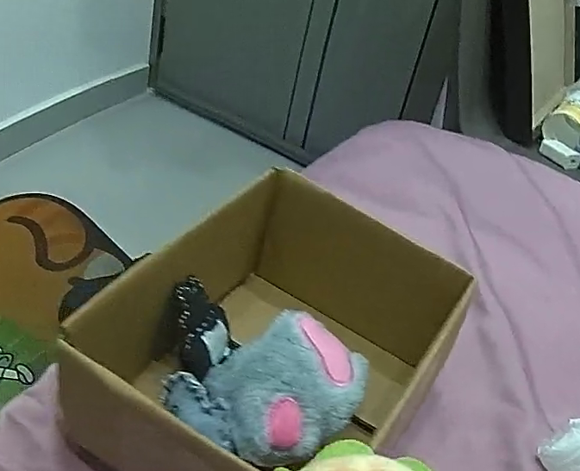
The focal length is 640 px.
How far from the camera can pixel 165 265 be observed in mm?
344

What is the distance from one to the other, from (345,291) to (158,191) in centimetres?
95.7

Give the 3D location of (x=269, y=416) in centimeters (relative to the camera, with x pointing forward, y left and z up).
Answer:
(30.1, 1.1, -8.6)

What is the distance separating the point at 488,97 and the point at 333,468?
76.0 centimetres

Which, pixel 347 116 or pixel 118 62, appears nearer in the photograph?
pixel 347 116

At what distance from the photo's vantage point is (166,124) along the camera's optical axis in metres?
1.54

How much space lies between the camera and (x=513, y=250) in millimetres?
532

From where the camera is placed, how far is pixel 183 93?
5.284 ft

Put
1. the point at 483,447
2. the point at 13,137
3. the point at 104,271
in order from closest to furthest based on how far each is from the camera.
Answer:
1. the point at 483,447
2. the point at 104,271
3. the point at 13,137

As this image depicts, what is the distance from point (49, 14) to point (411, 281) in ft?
3.88

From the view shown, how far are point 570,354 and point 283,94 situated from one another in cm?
109.7

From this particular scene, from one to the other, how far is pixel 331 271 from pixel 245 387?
0.14 m

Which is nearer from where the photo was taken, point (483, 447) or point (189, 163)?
point (483, 447)

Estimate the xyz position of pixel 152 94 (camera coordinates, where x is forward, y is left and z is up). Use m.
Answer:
(1.641, 0.358, 0.378)

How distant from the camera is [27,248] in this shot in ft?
3.66

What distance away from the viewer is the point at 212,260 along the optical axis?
39.5cm

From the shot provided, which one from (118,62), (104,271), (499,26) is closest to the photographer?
(499,26)

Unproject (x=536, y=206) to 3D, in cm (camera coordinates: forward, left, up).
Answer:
(58.5, -23.3, 3.4)

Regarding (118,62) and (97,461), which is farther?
(118,62)

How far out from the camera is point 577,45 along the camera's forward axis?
3.277ft

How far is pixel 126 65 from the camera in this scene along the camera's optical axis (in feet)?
5.11

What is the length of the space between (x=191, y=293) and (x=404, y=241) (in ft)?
0.43

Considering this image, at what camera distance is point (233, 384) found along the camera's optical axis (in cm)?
31.6
